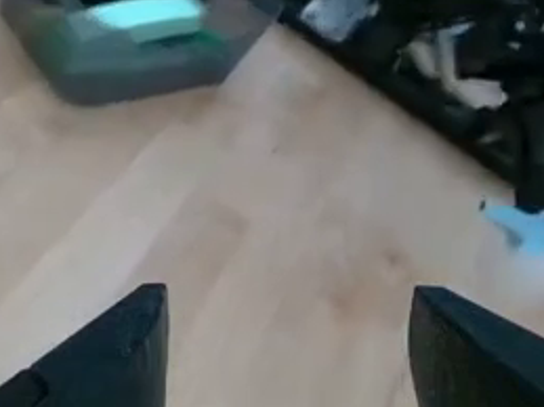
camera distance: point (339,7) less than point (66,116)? no
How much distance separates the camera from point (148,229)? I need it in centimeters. 44.4 cm
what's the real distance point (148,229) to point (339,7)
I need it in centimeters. 41.1 cm
